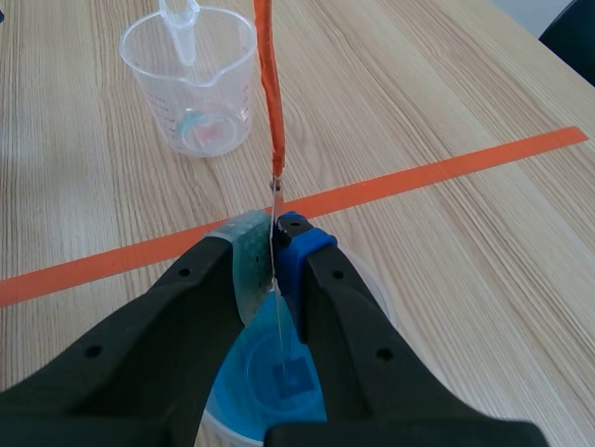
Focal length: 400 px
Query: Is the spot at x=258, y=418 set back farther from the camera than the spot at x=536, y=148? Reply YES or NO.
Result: NO.
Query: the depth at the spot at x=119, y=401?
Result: The spot at x=119, y=401 appears at a camera distance of 2.5 in.
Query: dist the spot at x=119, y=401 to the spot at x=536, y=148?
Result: The actual distance between the spot at x=119, y=401 and the spot at x=536, y=148 is close to 15.1 in.
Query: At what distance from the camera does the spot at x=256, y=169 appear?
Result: From where the picture was taken, the spot at x=256, y=169 is about 12.8 in away.
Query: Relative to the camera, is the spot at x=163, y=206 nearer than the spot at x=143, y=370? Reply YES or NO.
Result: NO.
